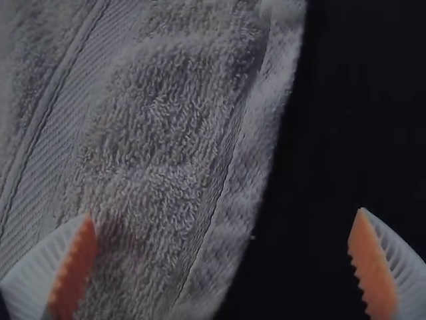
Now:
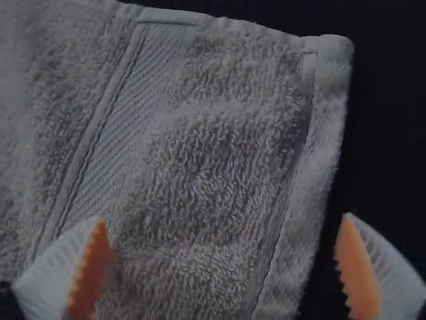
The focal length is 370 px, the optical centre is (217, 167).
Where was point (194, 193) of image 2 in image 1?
[151, 115]
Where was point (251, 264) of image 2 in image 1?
[203, 183]
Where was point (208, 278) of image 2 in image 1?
[161, 197]
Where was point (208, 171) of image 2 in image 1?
[165, 95]
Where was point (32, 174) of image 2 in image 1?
[7, 109]
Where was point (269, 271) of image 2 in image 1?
[223, 192]
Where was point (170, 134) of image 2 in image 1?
[132, 63]
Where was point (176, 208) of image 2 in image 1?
[133, 130]
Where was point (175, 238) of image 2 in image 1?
[132, 159]
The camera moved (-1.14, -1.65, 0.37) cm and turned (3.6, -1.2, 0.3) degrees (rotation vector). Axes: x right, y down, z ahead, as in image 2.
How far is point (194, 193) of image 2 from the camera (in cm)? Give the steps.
Match in image 1: (151, 115)
Lens distortion: small
With the camera's turn undone = (151, 115) rotated by (-3.6, 1.2, -0.3) degrees = (159, 139)
Shift in y = 139 - 193 = -54 px
Pixels from centre = 139 - 167 = -28 px
Depth = (focal length * move down - pixels from centre * move ahead) / shift = (370 * (-1.65) - (-28) * 0.37) / (-54) = (-610.5 - (-10.36)) / (-54) = -600.14 / (-54) = 11.1 cm
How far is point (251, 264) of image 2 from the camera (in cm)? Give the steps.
Match in image 1: (203, 183)
Lens distortion: small
With the camera's turn undone = (203, 183) rotated by (-3.6, 1.2, -0.3) degrees = (211, 206)
Shift in y = 206 - 264 = -58 px
Pixels from centre = 206 - 167 = 39 px
Depth = (focal length * move down - pixels from centre * move ahead) / shift = (370 * (-1.65) - 39 * 0.37) / (-58) = (-610.5 - 14.43) / (-58) = -624.93 / (-58) = 10.8 cm
